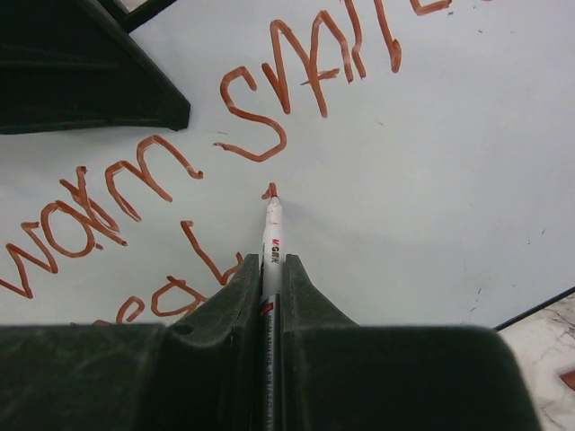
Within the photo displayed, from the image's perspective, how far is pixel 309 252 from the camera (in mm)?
192

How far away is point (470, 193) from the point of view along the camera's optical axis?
19.2 cm

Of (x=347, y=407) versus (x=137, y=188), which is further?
(x=137, y=188)

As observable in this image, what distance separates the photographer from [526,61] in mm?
164

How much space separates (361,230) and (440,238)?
5.0 centimetres

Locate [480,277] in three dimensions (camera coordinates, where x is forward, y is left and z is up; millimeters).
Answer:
(225, -122, -39)

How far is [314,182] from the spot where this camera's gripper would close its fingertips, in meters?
0.048

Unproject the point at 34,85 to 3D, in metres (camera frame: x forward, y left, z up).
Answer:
(0.128, 0.094, 0.048)

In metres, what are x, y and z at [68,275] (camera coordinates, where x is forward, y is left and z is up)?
(0.176, 0.111, -0.029)

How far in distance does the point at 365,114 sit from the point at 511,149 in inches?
3.39

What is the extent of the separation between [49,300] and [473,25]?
24.2cm

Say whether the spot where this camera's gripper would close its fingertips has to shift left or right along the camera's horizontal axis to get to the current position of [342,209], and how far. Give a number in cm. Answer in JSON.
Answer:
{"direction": "right", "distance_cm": 3.3}

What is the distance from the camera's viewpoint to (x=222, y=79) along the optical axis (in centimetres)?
14.5

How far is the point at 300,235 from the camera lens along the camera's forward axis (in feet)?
0.612

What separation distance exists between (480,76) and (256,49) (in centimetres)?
10.5

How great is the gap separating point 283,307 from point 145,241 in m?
0.109

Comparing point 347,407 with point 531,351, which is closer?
point 347,407

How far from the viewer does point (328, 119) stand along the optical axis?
0.526 feet

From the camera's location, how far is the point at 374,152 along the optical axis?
0.171 m

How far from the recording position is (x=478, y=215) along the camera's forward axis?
20.1 cm

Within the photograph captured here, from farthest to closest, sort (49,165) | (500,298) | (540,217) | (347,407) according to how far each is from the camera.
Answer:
1. (500,298)
2. (540,217)
3. (49,165)
4. (347,407)

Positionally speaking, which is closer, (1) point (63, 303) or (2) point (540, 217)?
(1) point (63, 303)

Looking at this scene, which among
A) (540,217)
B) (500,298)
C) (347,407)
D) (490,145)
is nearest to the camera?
(347,407)

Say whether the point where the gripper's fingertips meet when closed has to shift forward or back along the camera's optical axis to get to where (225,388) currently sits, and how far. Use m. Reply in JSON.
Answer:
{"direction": "back", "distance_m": 0.100}

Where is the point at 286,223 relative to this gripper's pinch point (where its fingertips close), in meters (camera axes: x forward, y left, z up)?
(0.032, -0.004, 0.017)

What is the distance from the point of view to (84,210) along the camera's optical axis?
16.1 cm

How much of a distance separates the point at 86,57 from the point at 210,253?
101 mm
